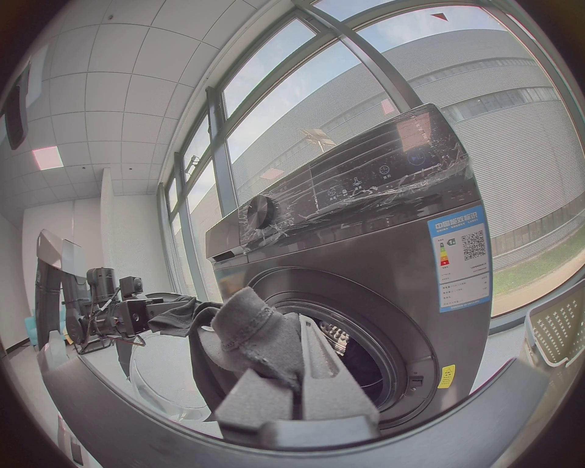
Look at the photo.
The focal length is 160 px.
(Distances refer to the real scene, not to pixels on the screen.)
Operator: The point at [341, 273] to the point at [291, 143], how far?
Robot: 108.7 centimeters
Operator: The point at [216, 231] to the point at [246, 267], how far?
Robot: 15.3 centimeters
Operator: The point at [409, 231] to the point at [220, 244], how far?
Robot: 39.4 centimeters
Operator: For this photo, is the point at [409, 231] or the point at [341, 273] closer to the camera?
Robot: the point at [409, 231]
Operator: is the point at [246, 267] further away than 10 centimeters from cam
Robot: yep
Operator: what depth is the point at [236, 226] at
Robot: 33.6 centimeters
